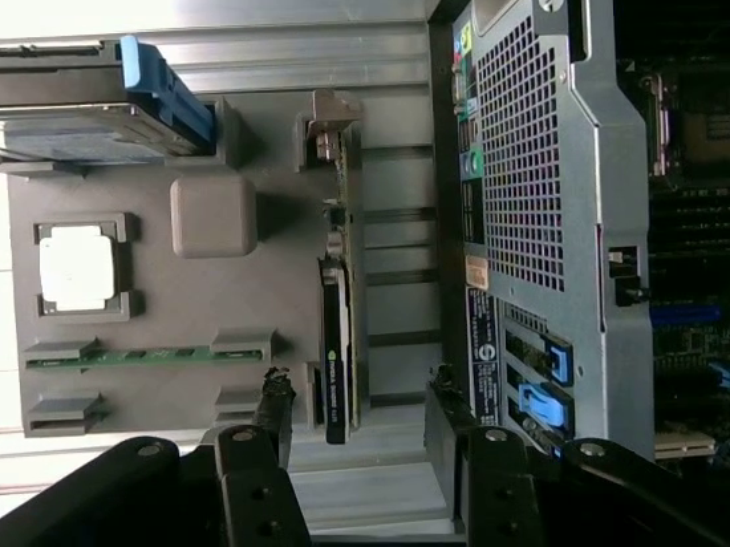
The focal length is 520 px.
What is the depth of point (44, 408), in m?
0.306
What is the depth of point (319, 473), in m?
0.338
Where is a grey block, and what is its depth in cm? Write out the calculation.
Position in the image: (214, 214)
Edge pixels: (211, 170), (216, 256)
Span in pixels = sqrt((216 - 211)**2 + (256 - 170)**2) = 86 px
Real span ~ 3.1 cm
Distance = focal length * real span / span in pixels = 520 * 3.1 / 86 = 18.7 cm
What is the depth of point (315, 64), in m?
0.328
